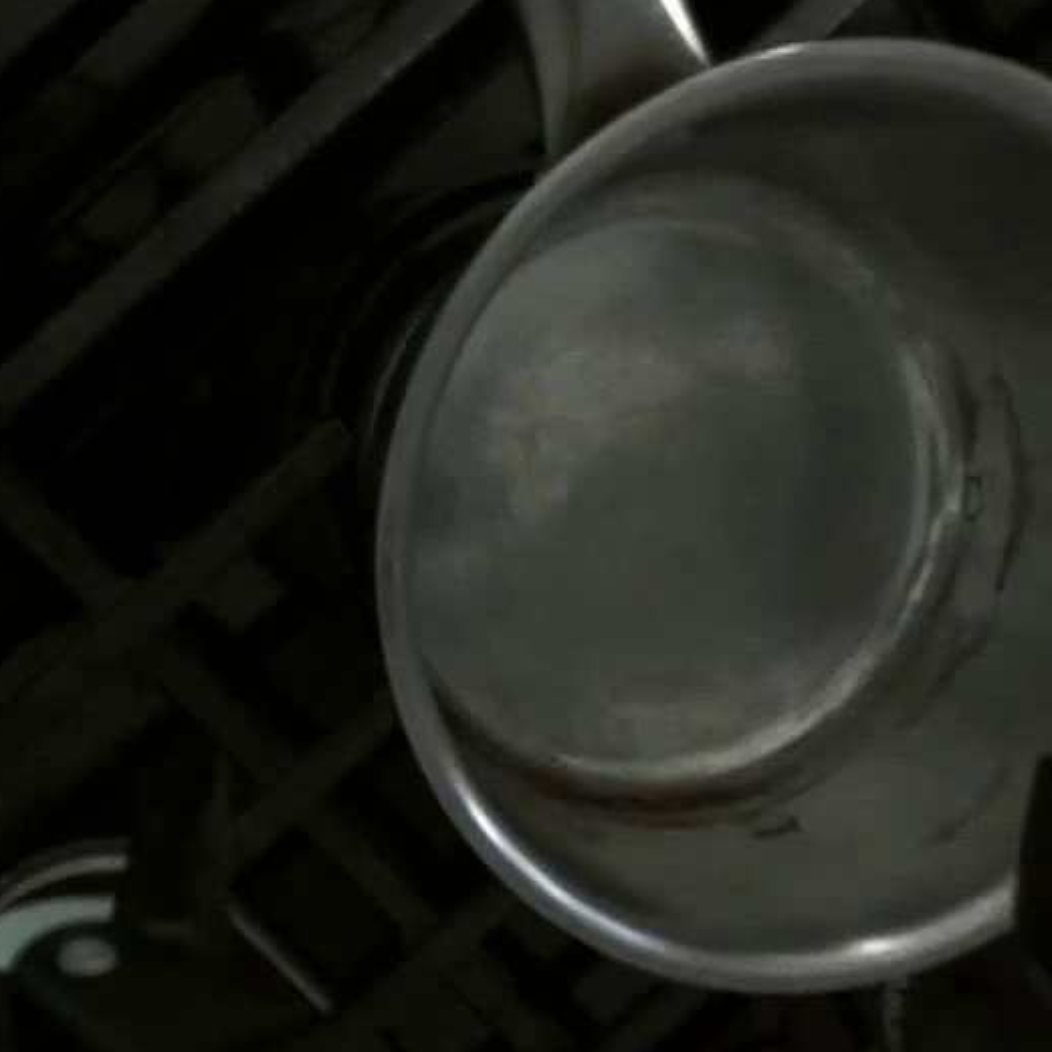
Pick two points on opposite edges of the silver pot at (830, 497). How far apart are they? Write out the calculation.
Real size ≈ 15.3 cm
Opposite edges: (743, 988), (904, 43)
Size in the image = √((904 − 743)² + (988 − 43)²) = 959 px
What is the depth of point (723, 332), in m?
0.302
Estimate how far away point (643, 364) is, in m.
0.304
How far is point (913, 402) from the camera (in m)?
0.299
